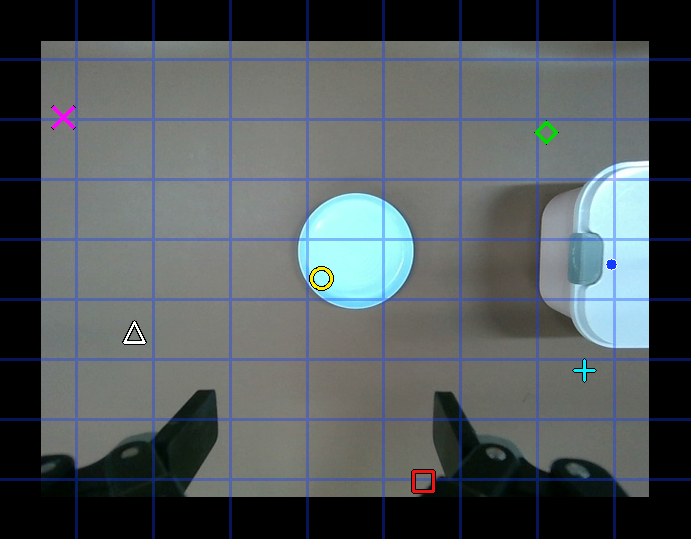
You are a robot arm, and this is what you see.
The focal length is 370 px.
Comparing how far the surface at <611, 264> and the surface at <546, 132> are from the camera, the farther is the surface at <546, 132>.
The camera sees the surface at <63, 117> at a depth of 58.1cm.
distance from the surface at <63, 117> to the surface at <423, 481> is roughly 85.9cm
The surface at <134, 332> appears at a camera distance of 62.2cm.
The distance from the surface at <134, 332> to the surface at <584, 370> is 77.8cm.
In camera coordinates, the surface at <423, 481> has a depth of 65.7cm.
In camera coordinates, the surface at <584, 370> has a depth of 63.4cm.
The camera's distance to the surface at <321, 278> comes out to 60.5cm.
